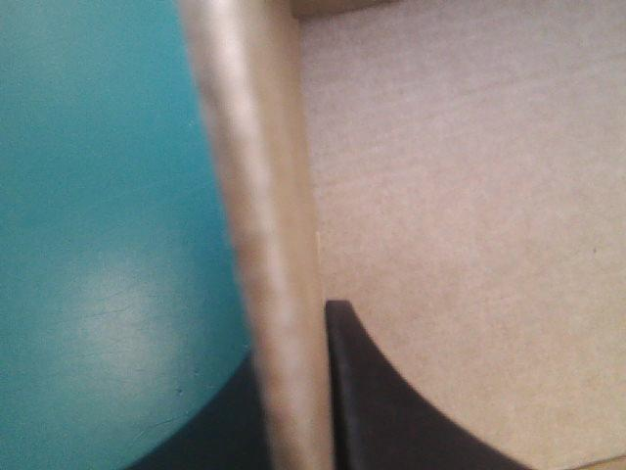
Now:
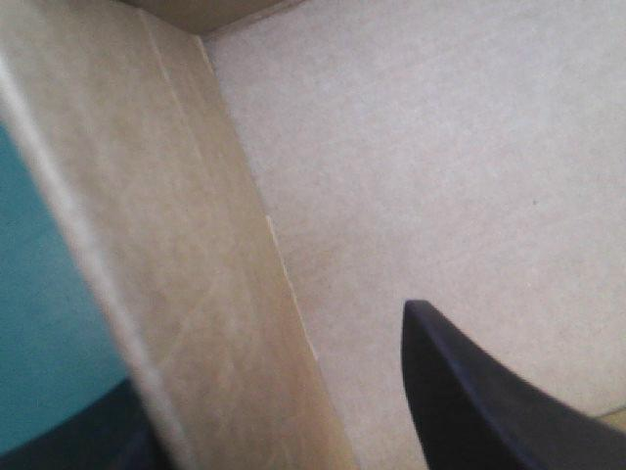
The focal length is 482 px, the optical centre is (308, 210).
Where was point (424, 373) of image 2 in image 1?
on the gripper
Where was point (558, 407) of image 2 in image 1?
on the gripper
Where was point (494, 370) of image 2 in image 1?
on the gripper
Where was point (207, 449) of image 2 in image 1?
on the gripper
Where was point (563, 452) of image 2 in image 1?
on the gripper
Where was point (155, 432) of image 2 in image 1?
on the gripper
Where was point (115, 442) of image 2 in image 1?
on the gripper
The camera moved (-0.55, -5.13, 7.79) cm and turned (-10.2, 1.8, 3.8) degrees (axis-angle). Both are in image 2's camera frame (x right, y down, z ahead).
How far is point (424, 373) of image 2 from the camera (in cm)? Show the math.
Match in image 1: it moves with the camera, so can't triangulate
Estimated depth ~ 10.0 cm
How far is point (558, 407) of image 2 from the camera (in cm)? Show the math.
Match in image 1: it moves with the camera, so can't triangulate
Estimated depth ~ 7.3 cm
